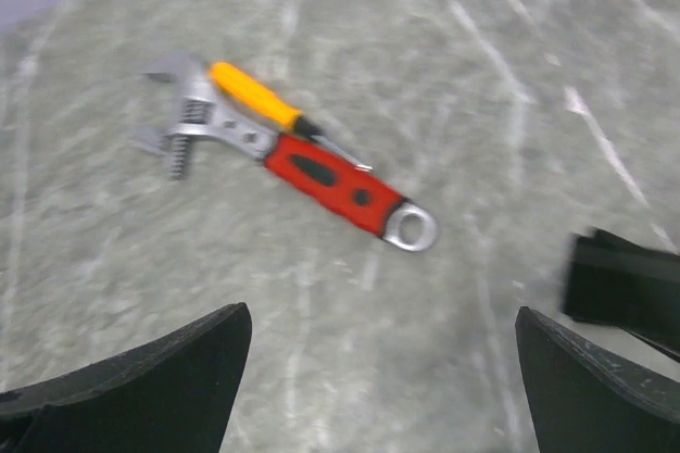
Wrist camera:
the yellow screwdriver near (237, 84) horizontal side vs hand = left
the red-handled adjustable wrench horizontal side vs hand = left
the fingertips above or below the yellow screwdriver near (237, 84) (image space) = below
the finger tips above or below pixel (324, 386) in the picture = above
